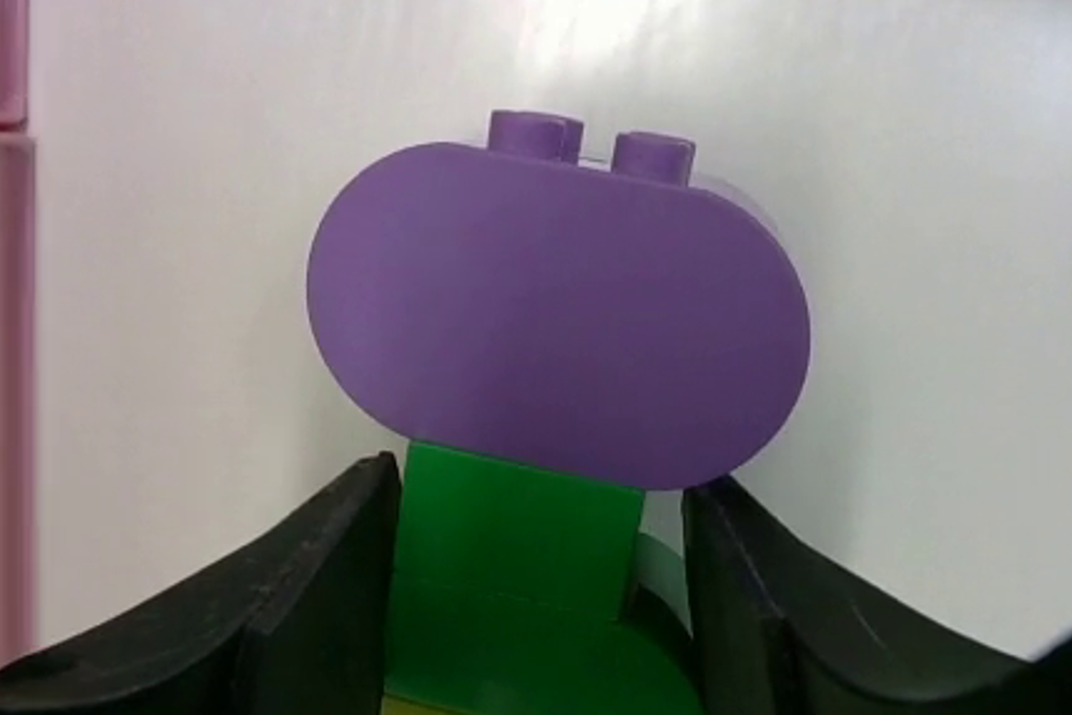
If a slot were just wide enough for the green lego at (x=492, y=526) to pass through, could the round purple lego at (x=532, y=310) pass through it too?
No
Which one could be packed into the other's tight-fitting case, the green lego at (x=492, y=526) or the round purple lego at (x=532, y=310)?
The green lego
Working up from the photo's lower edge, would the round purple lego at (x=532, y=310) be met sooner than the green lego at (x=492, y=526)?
No
